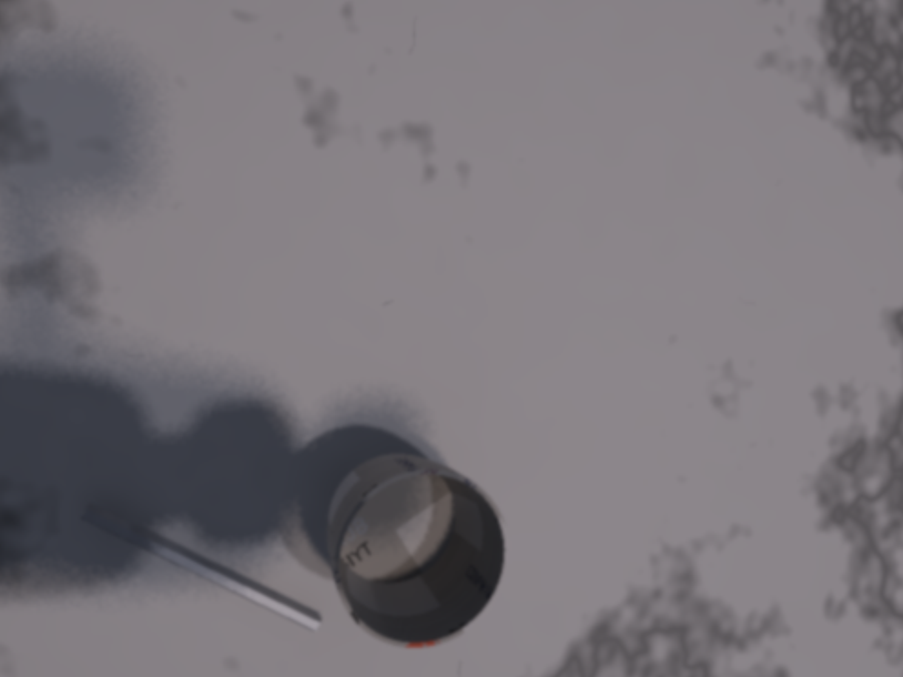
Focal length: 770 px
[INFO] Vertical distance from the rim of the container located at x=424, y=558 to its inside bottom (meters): 0.034 metres
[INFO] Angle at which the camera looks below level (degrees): 73 degrees
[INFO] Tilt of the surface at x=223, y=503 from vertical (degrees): 90 degrees
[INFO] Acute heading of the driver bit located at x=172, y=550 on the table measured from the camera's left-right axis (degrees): 32 degrees
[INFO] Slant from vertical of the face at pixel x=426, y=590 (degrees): 7 degrees
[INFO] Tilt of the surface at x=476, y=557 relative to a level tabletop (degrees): 86 degrees
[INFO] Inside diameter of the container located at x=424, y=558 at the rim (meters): 0.042 metres
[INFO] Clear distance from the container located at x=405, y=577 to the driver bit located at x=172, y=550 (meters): 0.014 metres
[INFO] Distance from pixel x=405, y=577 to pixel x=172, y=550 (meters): 0.066 metres
